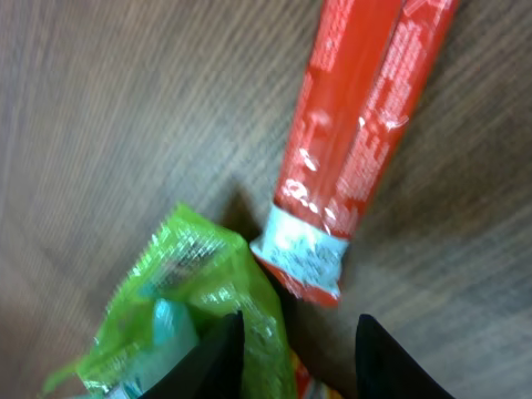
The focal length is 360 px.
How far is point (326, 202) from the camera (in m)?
0.099
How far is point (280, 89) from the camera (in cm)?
10.7
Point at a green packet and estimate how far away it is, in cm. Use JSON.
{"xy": [195, 270], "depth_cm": 13.0}
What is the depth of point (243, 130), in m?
0.117
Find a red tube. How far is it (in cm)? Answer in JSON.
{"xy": [380, 37], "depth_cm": 8.0}
